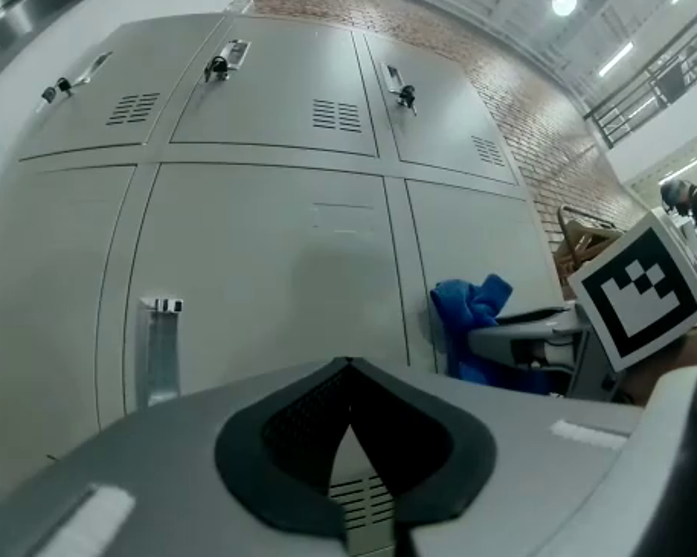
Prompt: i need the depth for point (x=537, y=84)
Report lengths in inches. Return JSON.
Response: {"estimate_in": 84.4}

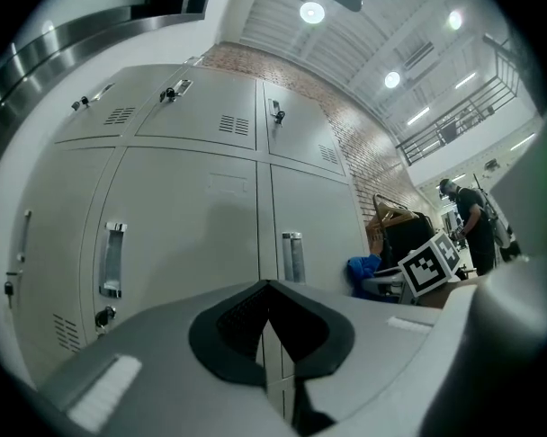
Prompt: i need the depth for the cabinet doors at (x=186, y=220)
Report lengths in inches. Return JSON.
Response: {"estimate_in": 7.1}

